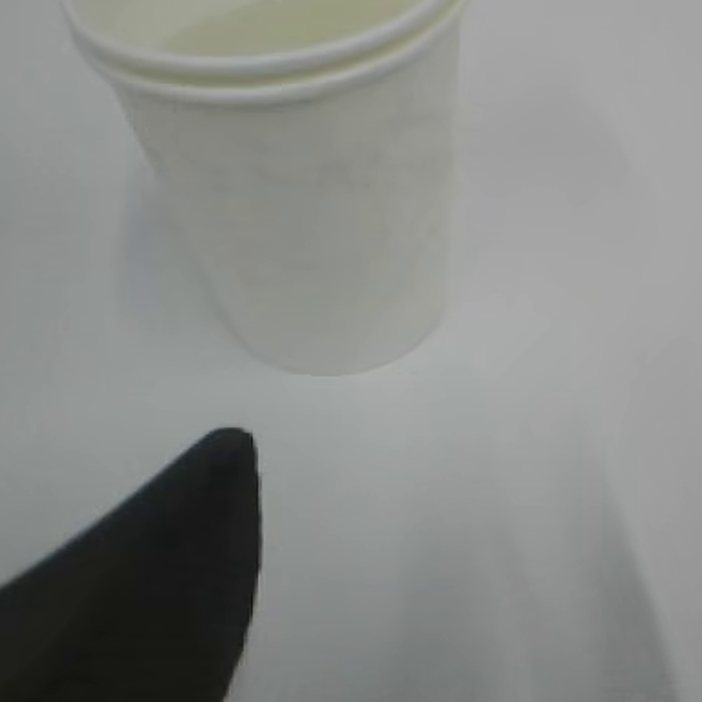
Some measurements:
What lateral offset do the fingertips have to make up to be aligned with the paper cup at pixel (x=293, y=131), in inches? 1.3 in left
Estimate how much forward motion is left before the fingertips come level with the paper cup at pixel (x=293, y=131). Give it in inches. around 1.5 in
